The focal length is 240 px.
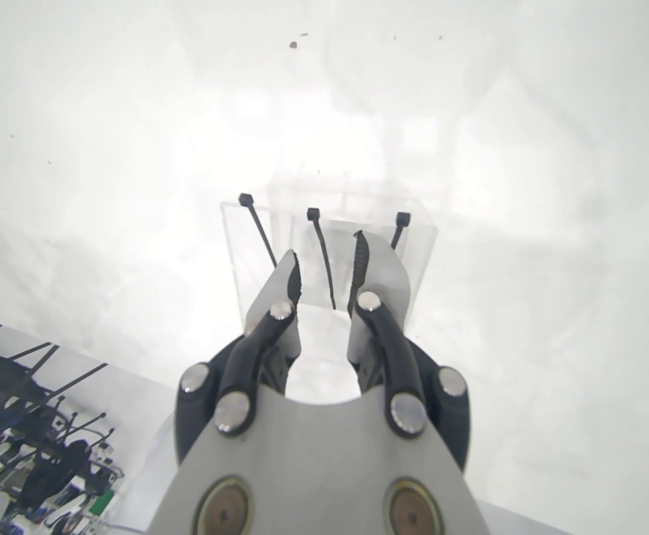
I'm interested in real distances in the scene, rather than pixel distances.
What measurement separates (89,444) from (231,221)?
5.265 metres

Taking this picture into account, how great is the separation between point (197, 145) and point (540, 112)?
164 millimetres

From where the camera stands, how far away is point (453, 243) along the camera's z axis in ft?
0.418

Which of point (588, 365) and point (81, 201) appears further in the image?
point (81, 201)

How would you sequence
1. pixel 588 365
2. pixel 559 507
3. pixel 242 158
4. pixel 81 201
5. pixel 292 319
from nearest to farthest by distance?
pixel 292 319
pixel 242 158
pixel 588 365
pixel 81 201
pixel 559 507

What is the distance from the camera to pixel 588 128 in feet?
0.295

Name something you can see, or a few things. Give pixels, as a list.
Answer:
- clear acrylic stand (235,243)

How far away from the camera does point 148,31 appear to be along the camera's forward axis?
10.7 centimetres

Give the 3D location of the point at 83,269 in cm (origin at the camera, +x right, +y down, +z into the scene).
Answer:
(-23.5, 1.1, 21.5)

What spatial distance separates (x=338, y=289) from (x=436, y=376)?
0.100 meters

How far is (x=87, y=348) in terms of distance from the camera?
0.298m

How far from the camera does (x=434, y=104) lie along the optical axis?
9.8cm

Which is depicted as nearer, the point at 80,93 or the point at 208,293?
the point at 80,93

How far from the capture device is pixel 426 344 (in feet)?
0.559

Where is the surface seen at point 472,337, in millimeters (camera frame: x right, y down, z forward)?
(101, 56, 159)

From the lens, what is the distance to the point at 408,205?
0.400 ft

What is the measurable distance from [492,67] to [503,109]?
0.64 inches

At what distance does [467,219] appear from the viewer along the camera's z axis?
11.9cm
